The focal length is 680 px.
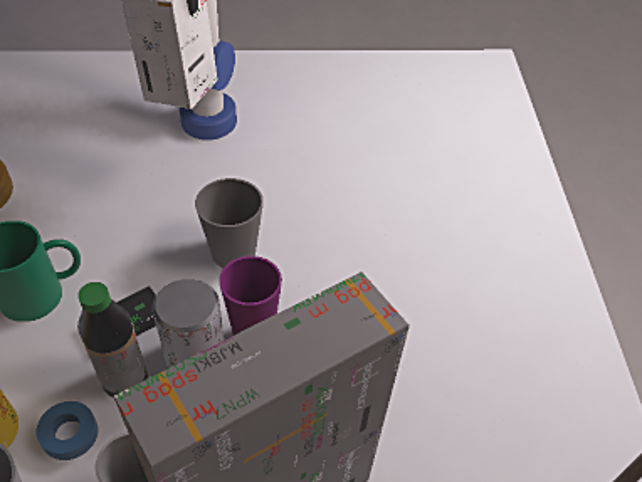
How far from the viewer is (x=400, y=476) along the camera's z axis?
730mm

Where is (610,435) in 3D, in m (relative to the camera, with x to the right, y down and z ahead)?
(0.330, 0.223, 0.775)

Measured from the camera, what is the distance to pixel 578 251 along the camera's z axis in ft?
3.155

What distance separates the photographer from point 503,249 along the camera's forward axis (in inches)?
37.71

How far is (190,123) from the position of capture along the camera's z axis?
41.82 inches

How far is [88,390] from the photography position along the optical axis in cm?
78.0

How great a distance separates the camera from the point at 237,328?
78.5cm

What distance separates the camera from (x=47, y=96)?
114.2cm

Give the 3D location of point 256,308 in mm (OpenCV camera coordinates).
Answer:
(-72, 74, 740)

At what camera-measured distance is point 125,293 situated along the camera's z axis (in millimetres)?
878

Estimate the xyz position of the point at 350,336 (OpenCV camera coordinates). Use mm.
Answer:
(21, 70, 491)

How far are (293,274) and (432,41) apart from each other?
6.715 ft

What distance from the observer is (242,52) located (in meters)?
1.245
